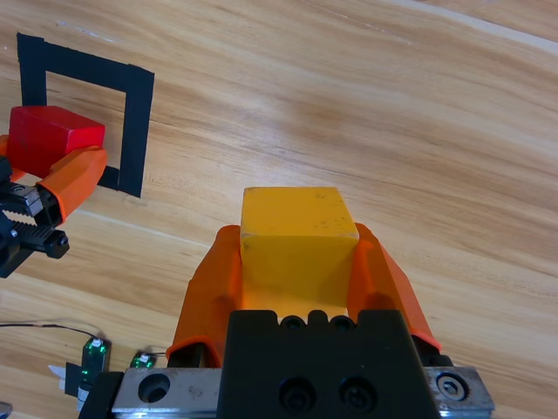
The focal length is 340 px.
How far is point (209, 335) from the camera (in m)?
0.088
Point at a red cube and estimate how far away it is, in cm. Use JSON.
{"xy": [45, 133], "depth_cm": 21.8}
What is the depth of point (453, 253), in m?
0.287
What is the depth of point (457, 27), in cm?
21.9
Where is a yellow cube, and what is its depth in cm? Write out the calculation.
Position in the image: (299, 235)
Endpoints: (241, 252), (352, 252)
Apparent size = 352 - 241 = 111 px
Actual size ~ 4.0 cm
Depth = focal length * actual size / apparent size = 340 * 4.0 / 111 = 12.3 cm
